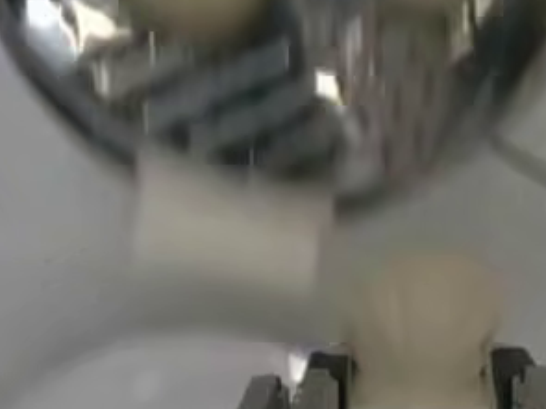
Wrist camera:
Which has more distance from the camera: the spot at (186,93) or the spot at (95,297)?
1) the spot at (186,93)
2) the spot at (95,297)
2
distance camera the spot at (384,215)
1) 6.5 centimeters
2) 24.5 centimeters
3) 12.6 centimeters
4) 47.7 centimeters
4
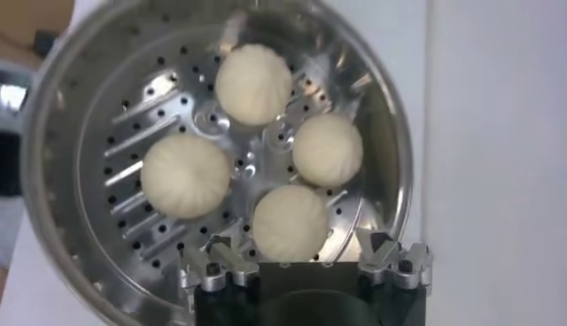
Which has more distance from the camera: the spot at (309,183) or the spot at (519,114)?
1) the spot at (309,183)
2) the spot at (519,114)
2
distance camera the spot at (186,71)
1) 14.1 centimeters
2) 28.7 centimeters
2
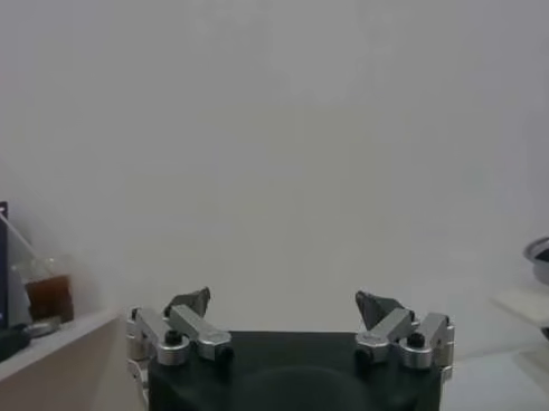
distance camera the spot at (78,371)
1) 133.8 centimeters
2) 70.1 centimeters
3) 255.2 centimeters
2
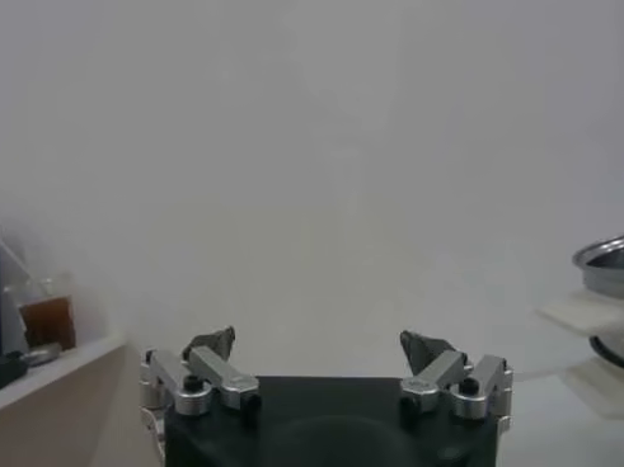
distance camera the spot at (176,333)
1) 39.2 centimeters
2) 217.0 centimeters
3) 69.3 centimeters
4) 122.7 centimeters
3
